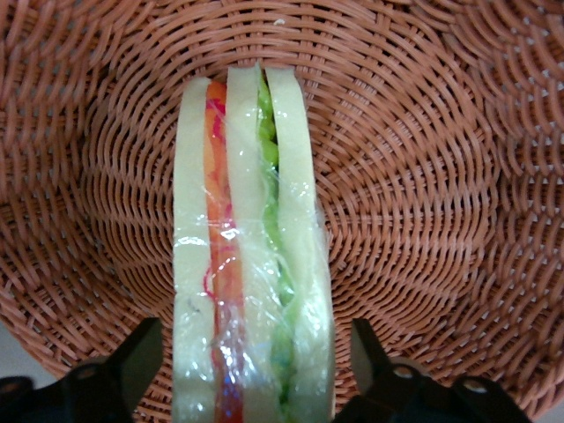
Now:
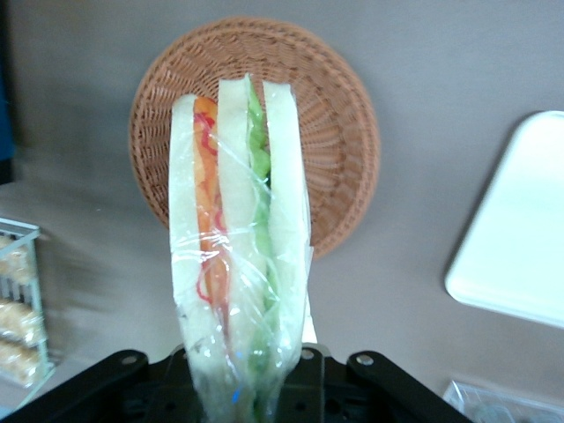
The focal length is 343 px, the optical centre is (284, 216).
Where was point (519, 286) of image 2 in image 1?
out of view
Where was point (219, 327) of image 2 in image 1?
moved
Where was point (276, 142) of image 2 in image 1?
moved
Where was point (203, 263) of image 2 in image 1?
moved
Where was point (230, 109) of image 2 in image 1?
moved
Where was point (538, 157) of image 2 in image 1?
out of view
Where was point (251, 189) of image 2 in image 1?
moved
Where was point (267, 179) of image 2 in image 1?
moved
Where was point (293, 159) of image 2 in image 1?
moved
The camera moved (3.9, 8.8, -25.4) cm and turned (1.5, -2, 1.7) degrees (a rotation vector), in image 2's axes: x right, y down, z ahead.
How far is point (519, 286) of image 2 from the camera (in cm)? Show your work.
In image 1: out of view, so can't triangulate
Estimated depth ≈ 46.7 cm
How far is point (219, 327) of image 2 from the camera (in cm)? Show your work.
In image 1: it moved, so can't triangulate
Estimated depth ≈ 10.1 cm
